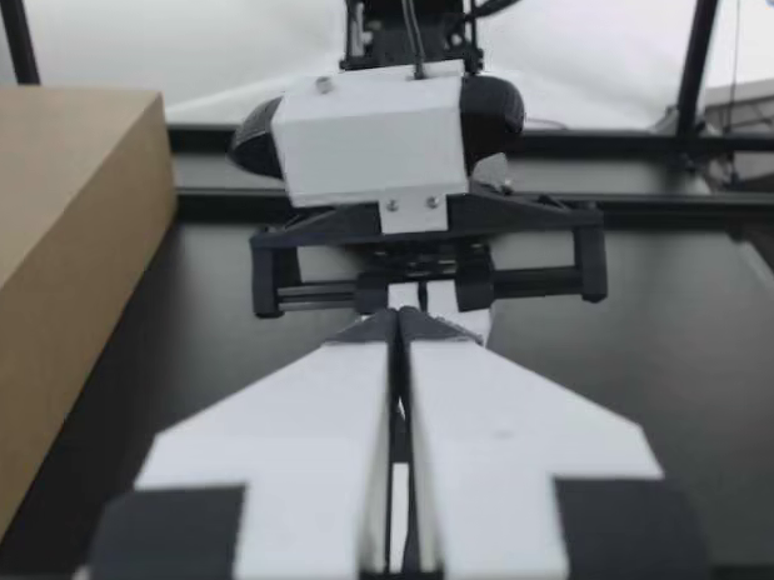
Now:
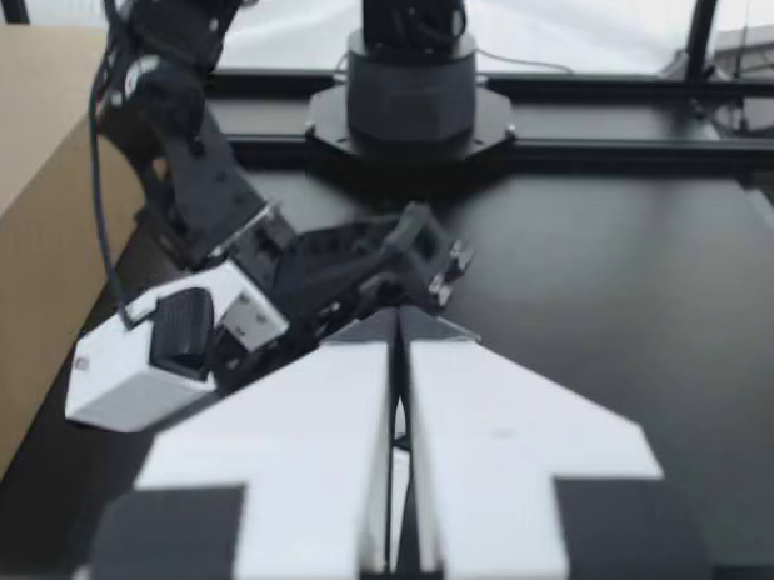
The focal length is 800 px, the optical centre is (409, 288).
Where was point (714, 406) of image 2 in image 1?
[710, 454]
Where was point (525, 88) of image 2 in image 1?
[520, 144]
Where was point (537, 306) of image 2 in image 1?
[535, 356]
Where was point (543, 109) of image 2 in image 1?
[539, 164]
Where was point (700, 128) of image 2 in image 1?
[692, 182]
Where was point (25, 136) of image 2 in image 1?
[41, 194]
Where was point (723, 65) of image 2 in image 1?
[714, 120]
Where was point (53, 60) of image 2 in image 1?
[67, 120]
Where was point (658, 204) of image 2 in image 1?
[652, 256]
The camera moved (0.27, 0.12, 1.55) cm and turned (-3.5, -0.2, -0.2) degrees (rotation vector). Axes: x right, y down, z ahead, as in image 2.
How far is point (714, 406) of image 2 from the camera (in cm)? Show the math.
Match in image 1: (710, 454)
Lens distortion: small
Corrected for the turn = (710, 454) rotated by (3.5, 0.2, 0.2) degrees = (709, 405)
Shift in x = 709 - 714 = -5 px, too small to triangulate
Estimated depth ~ 50.1 cm
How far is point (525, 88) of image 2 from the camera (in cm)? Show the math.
Match in image 1: (520, 144)
Lens distortion: small
Corrected for the turn = (520, 144) rotated by (3.5, 0.2, 0.2) degrees = (525, 93)
Shift in y = 93 - 88 = 5 px, too small to triangulate
Estimated depth ~ 88.5 cm
